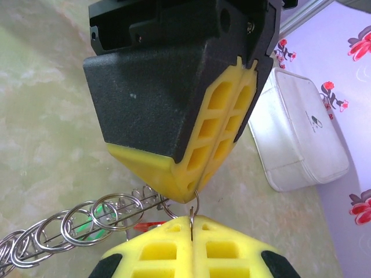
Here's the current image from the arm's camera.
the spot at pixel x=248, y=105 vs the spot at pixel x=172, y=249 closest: the spot at pixel x=172, y=249
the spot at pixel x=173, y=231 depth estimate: 79 mm
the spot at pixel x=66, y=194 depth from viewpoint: 238 mm
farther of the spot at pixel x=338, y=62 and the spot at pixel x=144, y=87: the spot at pixel x=338, y=62
